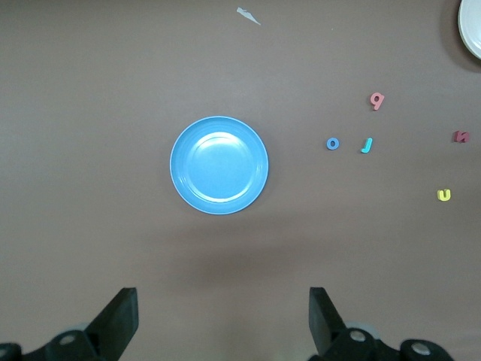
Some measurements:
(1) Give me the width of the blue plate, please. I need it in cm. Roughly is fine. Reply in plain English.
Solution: Looks like 20 cm.
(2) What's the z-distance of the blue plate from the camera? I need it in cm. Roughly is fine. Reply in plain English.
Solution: 60 cm from the camera.
